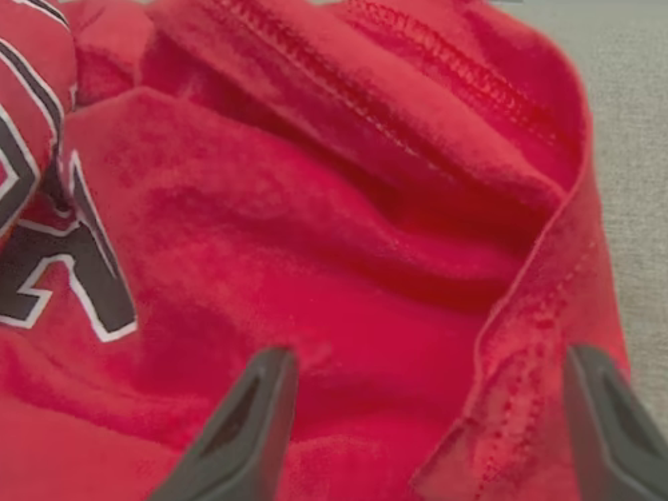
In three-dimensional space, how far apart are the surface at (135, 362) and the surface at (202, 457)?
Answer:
8.9 cm
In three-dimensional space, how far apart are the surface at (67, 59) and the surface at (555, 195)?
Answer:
16.0 cm
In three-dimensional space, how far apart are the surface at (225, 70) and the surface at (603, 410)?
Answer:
9.3 cm
